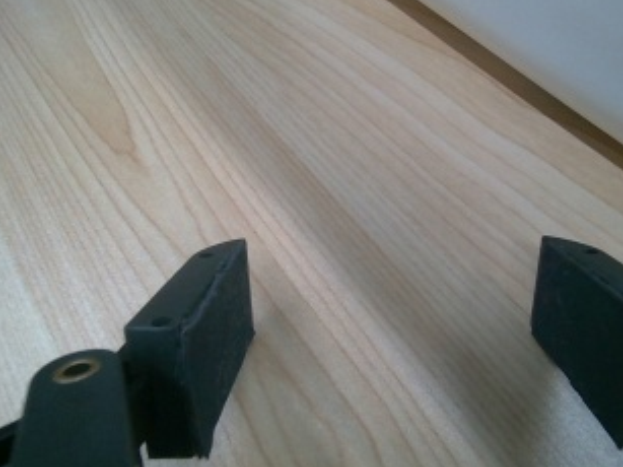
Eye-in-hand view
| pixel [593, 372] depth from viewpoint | 2.8 in |
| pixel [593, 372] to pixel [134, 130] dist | 5.4 in |
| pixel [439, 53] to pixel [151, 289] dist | 4.7 in |
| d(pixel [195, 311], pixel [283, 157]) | 3.0 in |
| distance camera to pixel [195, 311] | 2.6 in |
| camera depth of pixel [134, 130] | 5.6 in |
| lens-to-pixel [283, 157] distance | 5.2 in |
